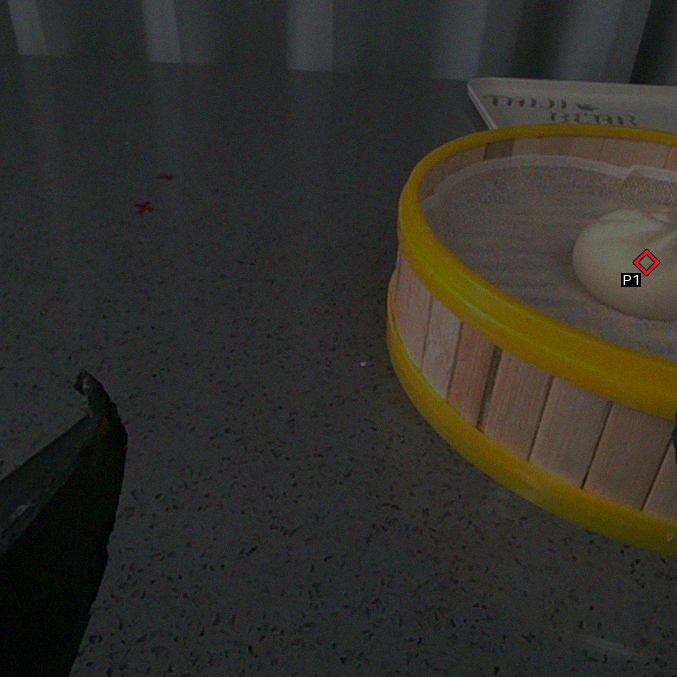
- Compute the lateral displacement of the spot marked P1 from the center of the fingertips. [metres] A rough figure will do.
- That's 0.11 m to the right.
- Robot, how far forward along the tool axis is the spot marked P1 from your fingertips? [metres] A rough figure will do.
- 0.15 m ahead.
